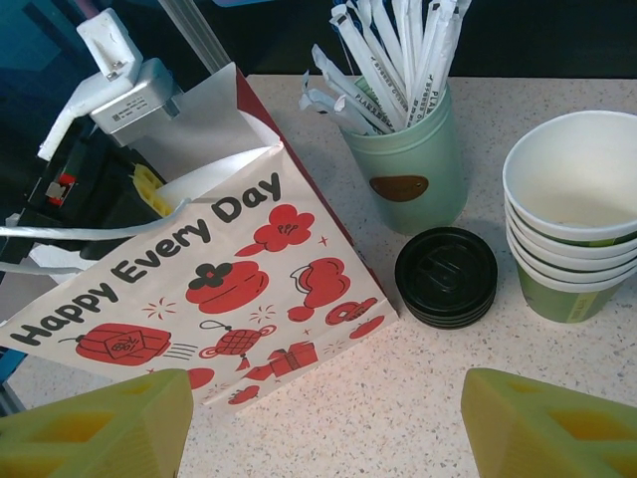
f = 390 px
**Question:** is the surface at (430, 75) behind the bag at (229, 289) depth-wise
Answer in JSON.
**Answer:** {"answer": true}

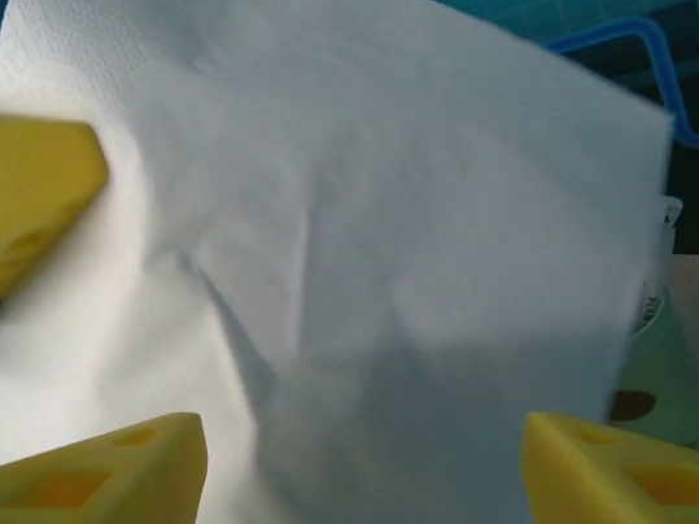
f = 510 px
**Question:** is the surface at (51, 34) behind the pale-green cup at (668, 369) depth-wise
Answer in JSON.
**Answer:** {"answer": false}

